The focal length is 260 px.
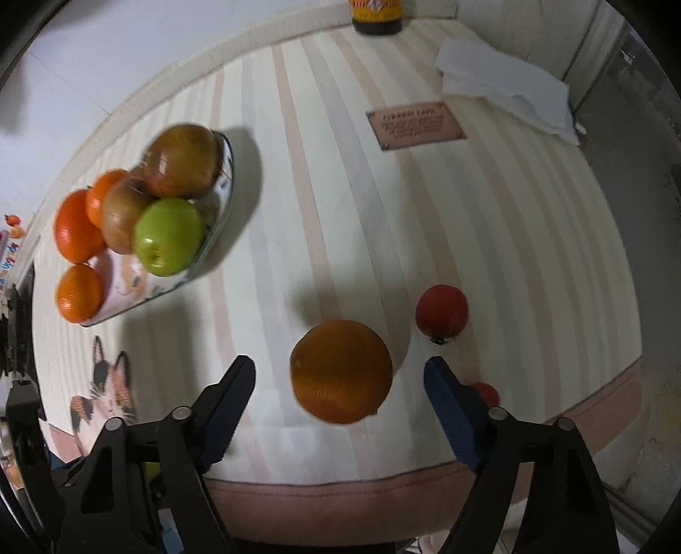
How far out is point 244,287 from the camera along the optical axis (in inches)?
7.03

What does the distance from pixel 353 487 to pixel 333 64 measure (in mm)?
380

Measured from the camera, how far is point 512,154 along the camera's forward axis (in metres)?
0.160

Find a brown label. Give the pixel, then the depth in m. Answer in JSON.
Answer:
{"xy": [415, 125], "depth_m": 0.176}

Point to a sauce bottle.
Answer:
(377, 15)

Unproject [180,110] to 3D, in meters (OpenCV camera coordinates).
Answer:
(-0.205, -0.231, 0.233)

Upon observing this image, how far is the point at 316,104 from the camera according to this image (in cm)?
19.5

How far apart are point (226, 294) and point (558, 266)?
0.813ft

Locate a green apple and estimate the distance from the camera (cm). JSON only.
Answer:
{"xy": [168, 237], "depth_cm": 13.5}

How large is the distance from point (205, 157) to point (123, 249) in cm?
10.0

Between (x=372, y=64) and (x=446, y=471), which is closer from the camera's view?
(x=446, y=471)

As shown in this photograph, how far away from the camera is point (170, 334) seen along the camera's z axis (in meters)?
0.185

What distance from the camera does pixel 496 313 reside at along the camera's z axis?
149 mm

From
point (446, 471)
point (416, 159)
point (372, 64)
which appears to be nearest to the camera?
point (446, 471)

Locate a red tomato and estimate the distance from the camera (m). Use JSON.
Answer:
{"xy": [442, 313], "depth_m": 0.135}

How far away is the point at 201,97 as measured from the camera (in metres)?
0.230

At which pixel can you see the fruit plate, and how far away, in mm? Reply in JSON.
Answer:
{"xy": [214, 237], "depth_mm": 163}

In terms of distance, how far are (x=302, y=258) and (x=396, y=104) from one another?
15.7 centimetres

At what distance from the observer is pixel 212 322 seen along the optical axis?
17.9 centimetres

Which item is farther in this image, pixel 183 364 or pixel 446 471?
pixel 183 364

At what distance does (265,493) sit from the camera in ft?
0.505

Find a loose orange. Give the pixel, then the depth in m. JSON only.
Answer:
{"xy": [341, 370], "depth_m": 0.113}

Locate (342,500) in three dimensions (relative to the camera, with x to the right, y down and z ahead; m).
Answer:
(0.002, 0.152, 0.145)
